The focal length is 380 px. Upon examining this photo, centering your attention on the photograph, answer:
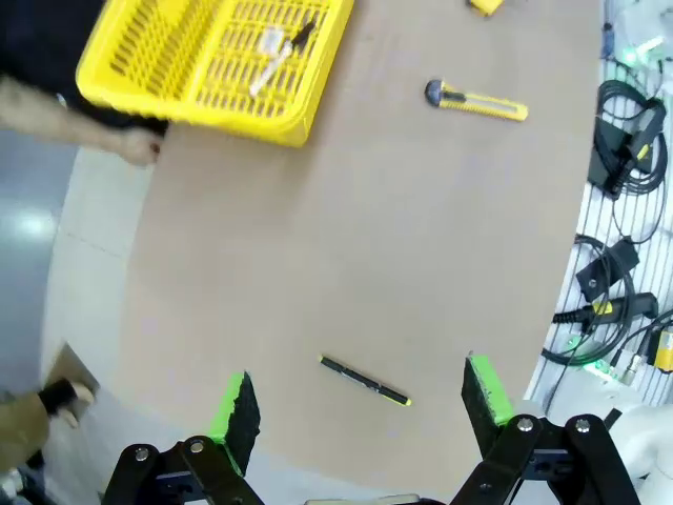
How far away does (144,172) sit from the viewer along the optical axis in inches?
56.21

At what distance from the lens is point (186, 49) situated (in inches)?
17.41

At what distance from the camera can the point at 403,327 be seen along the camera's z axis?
18.77 inches

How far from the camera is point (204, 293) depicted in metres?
0.50

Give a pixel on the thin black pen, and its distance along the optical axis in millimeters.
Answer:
(364,381), 473 millimeters

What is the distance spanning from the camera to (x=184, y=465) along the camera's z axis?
87mm

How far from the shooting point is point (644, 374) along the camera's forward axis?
1.817ft

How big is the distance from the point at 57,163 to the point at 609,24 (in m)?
2.19

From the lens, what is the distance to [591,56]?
446 mm

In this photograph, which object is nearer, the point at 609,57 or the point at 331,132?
the point at 331,132

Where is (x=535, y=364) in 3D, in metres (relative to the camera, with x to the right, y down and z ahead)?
(0.278, 0.152, 0.460)

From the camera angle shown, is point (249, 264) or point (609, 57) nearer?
point (249, 264)

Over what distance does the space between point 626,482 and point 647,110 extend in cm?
80.5

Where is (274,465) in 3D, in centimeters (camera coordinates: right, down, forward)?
(-24.0, 85.0, 136.1)

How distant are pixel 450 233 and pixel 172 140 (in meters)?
0.41

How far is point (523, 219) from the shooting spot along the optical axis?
0.46m

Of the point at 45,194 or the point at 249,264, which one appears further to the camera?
the point at 45,194

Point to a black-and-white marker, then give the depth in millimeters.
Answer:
[287, 47], 465 millimeters

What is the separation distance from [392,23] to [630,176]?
0.53 meters
